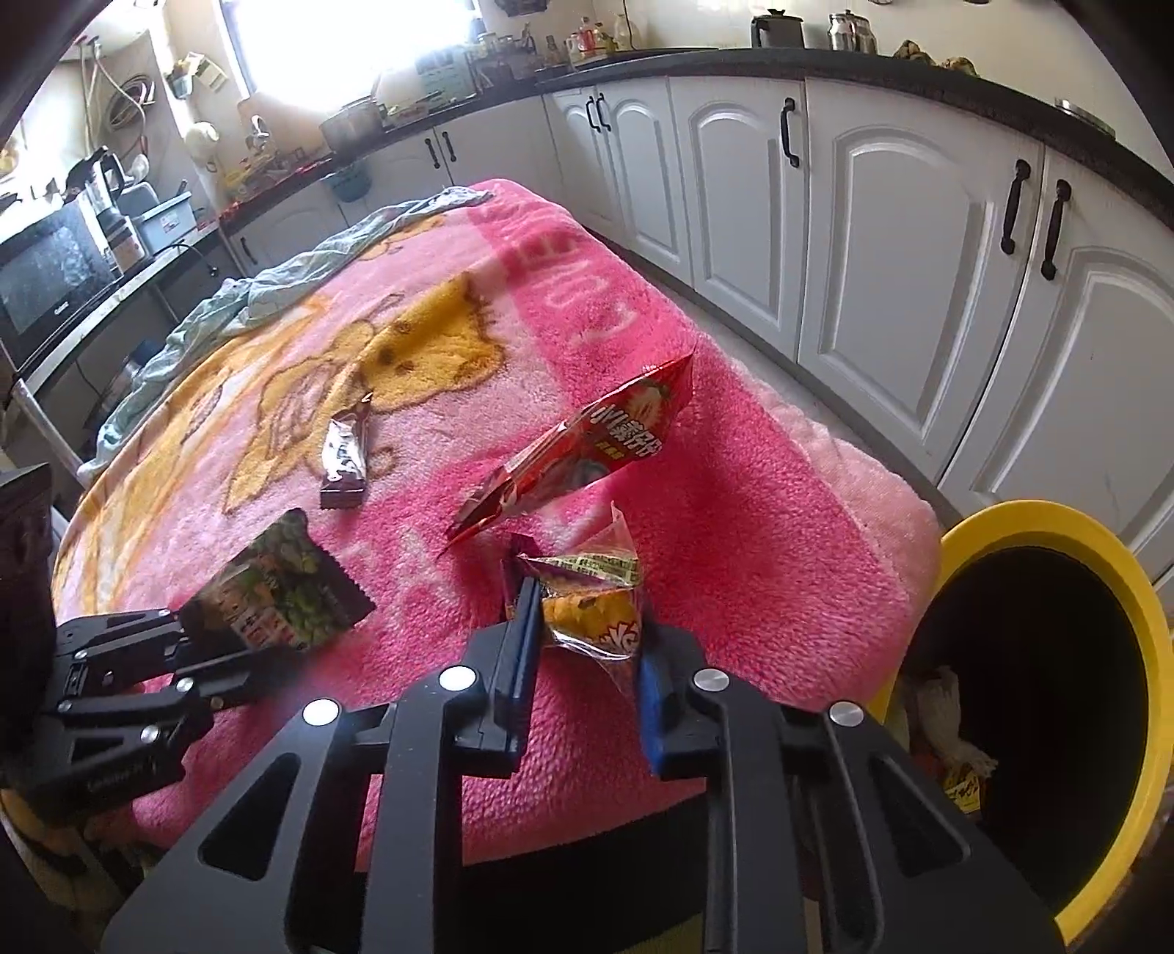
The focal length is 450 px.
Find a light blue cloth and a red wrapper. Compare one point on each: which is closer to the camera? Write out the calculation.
Light blue cloth: pixel (242, 306), depth ≈ 47.2 cm
Red wrapper: pixel (617, 428), depth ≈ 14.9 cm
Comparison: 14.9 < 47.2
Closer to the camera: red wrapper
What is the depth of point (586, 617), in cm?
9.7
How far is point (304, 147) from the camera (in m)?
1.258
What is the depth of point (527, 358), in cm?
23.8
